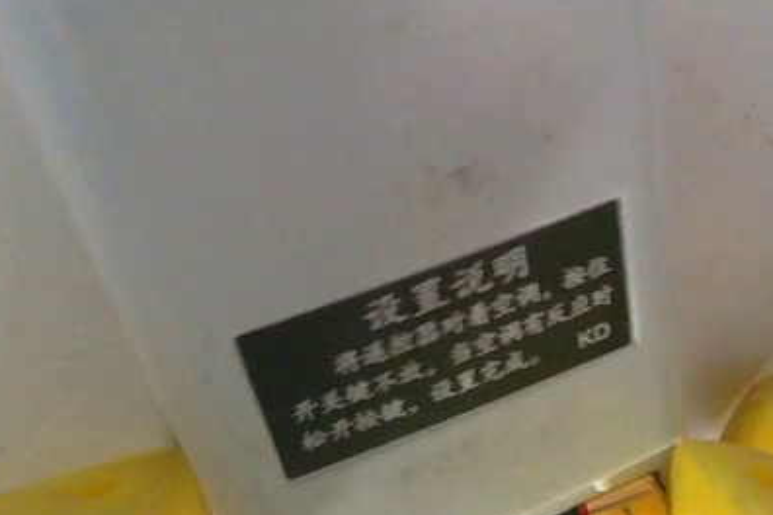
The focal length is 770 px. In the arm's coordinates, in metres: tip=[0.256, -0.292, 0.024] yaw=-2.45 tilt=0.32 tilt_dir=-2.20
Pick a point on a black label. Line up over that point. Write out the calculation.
Black label: at (401, 357)
Spot straight below the gripper: (429, 481)
Gap right in the image ~ -0.007 m
Gap up in the image ~ 0.026 m
Image right, in the arm's axes = (cos(yaw), sin(yaw)) = (cos(-2.45), sin(-2.45)) = (-0.770, -0.638)
Image up, in the arm's axes = (-sin(yaw), cos(yaw)) = (0.638, -0.770)
Move = gap right * image right + gap up * image up = -0.007 * (-0.770, -0.638) + 0.026 * (0.638, -0.770) = (0.022, -0.016) m
Target = tip + move = (0.256, -0.292) + (0.022, -0.016) = (0.278, -0.308) m
Length of the move = sqrt(0.022**2 + (-0.016)**2) = 0.027 m
Lined up to begin with (within 0.02 m)? 0.027 >= 0.02, so no
